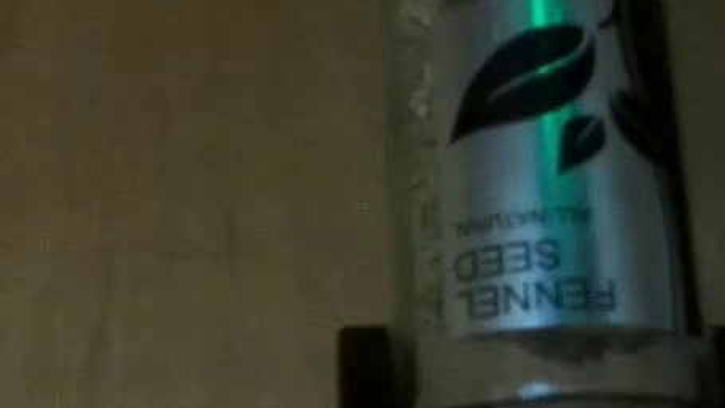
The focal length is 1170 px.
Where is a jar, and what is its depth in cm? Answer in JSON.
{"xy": [547, 300], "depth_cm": 14.6}
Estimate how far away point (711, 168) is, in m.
0.42
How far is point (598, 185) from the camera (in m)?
0.15
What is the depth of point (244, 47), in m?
0.46
